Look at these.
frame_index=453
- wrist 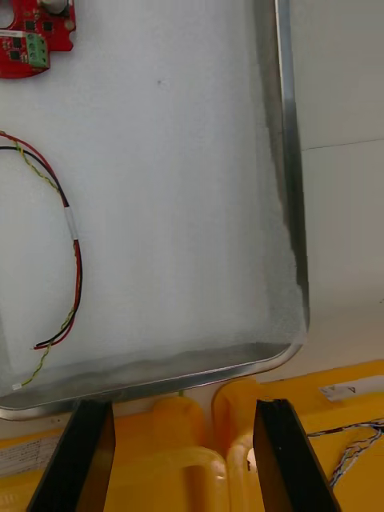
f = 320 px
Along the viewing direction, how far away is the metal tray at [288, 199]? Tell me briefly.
I'd estimate 23 cm.
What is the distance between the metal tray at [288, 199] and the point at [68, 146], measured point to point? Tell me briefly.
It's about 16 cm.
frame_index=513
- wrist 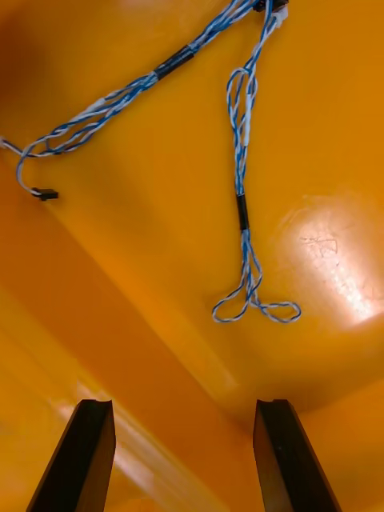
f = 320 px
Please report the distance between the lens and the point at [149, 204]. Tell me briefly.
It's 17 cm away.
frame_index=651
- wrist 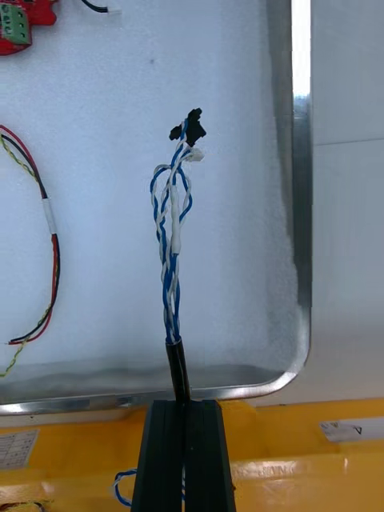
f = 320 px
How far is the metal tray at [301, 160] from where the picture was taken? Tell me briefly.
I'd say 18 cm.
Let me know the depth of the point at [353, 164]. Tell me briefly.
I'd estimate 22 cm.
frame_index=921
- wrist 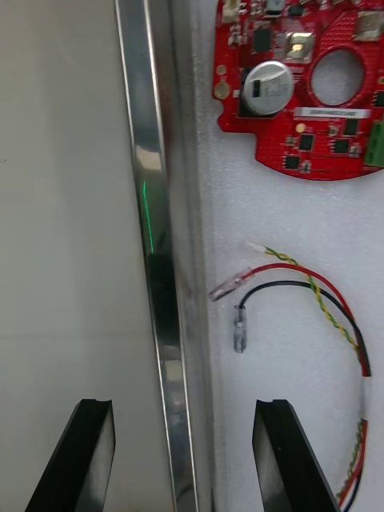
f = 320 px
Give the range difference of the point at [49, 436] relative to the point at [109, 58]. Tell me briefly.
By about 6 cm.
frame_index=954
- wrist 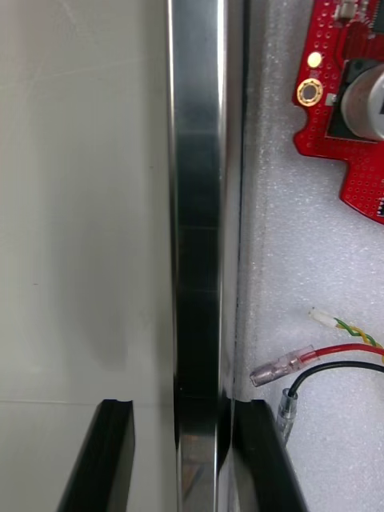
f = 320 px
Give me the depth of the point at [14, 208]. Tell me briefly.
Roughly 10 cm.
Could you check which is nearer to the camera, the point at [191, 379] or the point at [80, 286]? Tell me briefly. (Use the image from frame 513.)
The point at [80, 286] is closer to the camera.
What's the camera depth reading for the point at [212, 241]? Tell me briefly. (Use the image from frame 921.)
I'd estimate 14 cm.
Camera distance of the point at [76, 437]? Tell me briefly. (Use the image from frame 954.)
The point at [76, 437] sits about 13 cm away.
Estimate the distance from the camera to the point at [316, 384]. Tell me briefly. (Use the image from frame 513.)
Looks like 22 cm.
